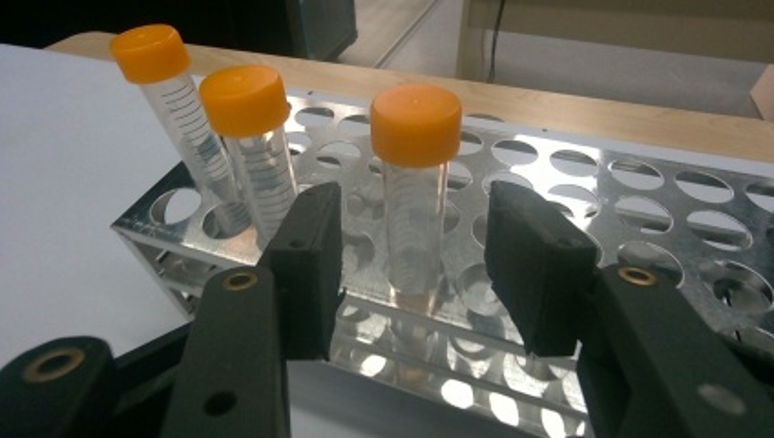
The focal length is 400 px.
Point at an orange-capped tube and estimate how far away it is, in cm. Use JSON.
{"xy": [415, 110], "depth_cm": 8.7}
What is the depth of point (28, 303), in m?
0.206
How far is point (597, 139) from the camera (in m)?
0.305
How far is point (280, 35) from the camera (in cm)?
141.0
